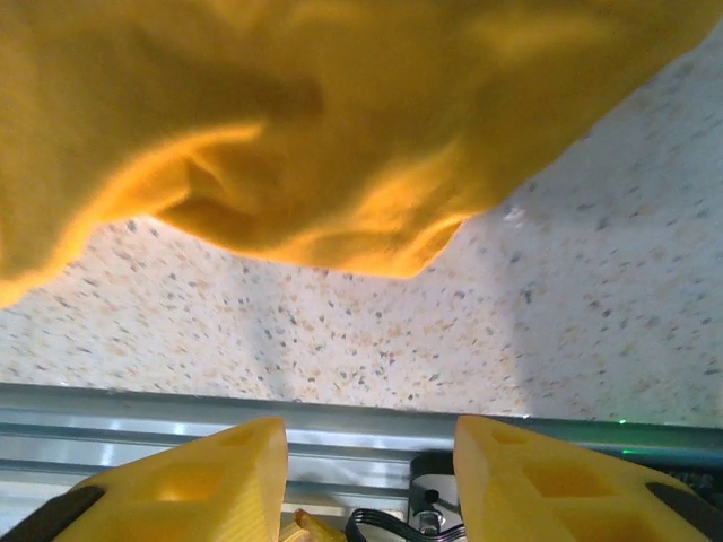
Taking the spot at column 324, row 153 as the reference, the spot at column 308, row 468 is farther away by 0.092 m.
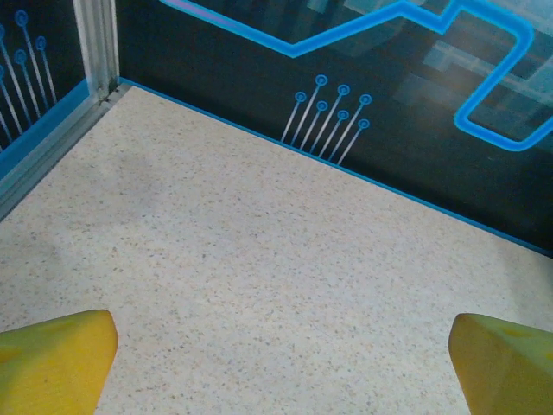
Taking the spot at column 51, row 230 as the reference, the spot at column 408, row 298 is farther away by 0.095 m.
